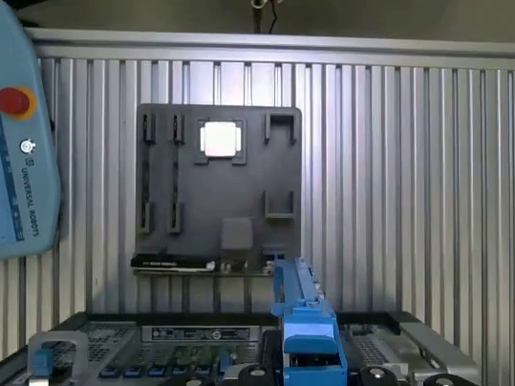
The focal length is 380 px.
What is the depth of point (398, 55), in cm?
50.3
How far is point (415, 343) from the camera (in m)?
0.392
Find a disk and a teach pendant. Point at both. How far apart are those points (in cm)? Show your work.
Disk: pixel (304, 321), depth: about 13.0 cm
Teach pendant: pixel (5, 125), depth: about 42.6 cm
Offset across the image: about 34.4 cm
Depth offset = 42.6 - 13.0 = 29.6 cm
Total distance = sqrt(offset across the image^2 + depth offset^2) = sqrt(34.4^2 + 29.6^2) = 45.4 cm
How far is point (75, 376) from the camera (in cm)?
31.9
